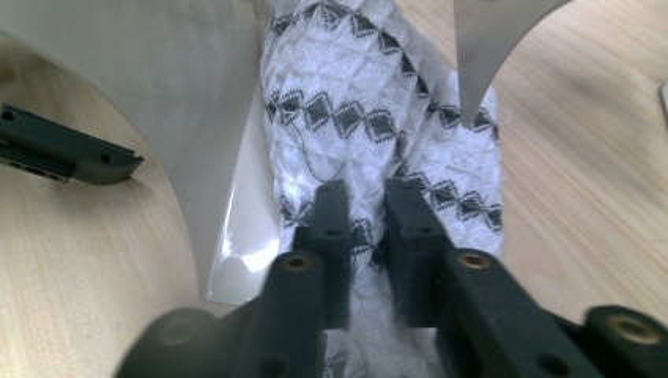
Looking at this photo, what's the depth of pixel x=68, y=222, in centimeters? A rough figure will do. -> I'd estimate 13 cm.
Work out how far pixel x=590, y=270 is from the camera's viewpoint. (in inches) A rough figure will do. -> 5 in.
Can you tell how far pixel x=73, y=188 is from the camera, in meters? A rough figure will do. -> Around 0.14 m.
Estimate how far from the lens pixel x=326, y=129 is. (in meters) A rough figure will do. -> 0.10 m from the camera.
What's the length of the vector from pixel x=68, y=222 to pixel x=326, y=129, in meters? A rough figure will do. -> I get 0.11 m.
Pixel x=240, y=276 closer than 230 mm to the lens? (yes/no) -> yes
